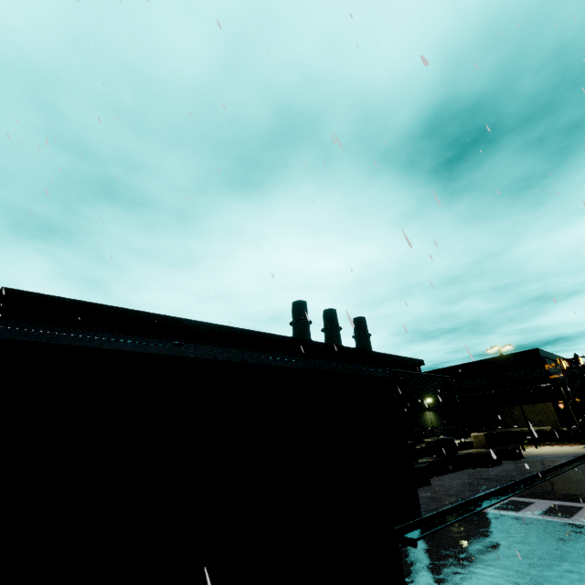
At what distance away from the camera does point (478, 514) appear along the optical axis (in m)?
9.92

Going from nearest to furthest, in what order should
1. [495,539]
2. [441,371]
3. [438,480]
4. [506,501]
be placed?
1. [495,539]
2. [506,501]
3. [438,480]
4. [441,371]

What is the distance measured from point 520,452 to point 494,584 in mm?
21301

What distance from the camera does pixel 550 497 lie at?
1137 centimetres

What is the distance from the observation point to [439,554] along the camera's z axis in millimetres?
7016

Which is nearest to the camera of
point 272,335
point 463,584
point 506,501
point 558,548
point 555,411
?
point 463,584

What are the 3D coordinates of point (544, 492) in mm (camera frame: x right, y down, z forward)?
(10580, 8391, 12289)

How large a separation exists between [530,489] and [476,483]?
6.97 ft

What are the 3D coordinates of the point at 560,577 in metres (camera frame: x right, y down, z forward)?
(5.18, 5.49, 5.64)

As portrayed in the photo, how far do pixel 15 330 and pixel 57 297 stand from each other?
17.6 metres

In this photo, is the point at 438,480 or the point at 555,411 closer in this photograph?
the point at 438,480

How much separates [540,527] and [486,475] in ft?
27.3

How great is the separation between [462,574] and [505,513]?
555 cm

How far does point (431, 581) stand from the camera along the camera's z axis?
580 cm

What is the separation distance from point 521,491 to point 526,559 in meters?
8.05

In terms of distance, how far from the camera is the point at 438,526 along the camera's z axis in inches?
346

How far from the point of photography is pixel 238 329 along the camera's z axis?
77.5 ft

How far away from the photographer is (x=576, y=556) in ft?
21.2

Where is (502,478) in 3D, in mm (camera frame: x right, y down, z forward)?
(10293, 9127, 14352)

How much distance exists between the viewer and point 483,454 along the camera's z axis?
18.2m

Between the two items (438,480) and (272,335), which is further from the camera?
(272,335)

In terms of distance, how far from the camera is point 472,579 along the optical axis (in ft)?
19.0

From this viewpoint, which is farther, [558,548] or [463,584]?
[558,548]
